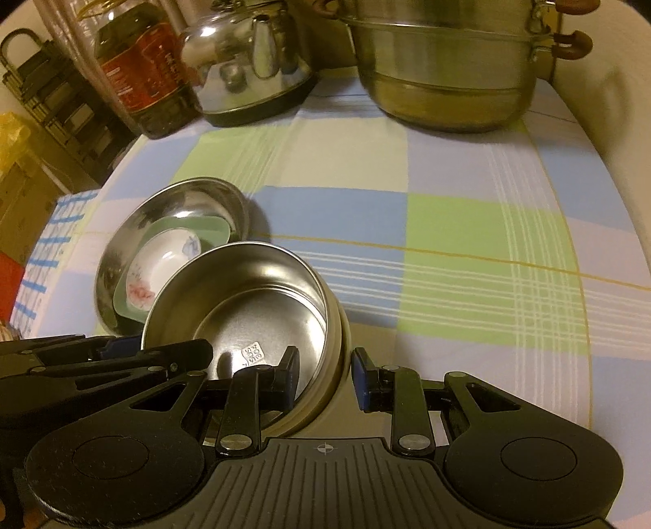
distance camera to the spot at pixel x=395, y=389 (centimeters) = 8.4
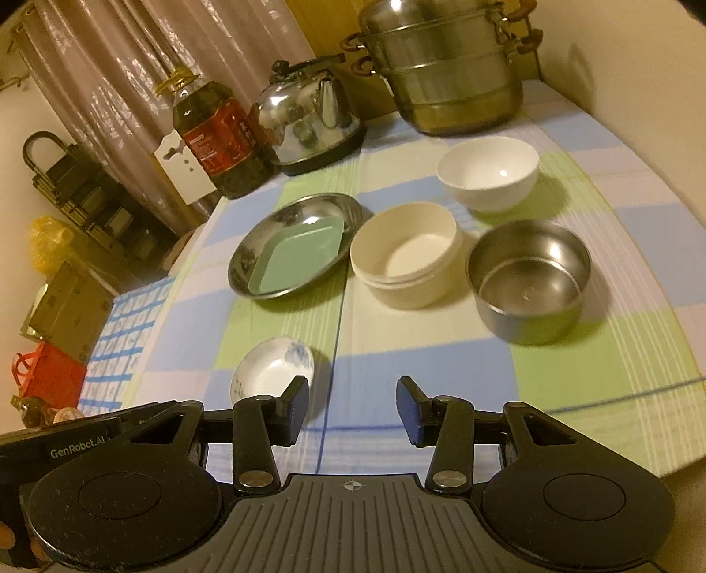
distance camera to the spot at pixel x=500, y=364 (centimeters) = 25.6
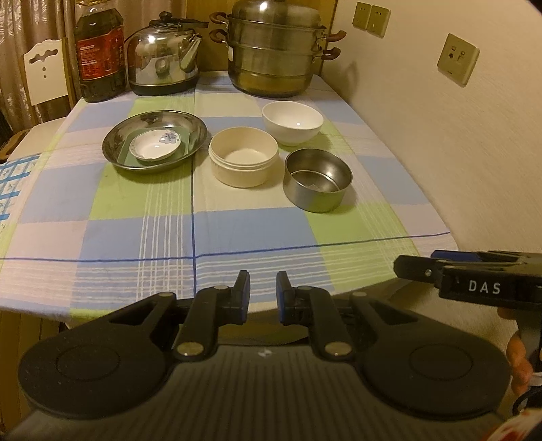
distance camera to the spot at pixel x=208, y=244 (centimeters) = 34.3
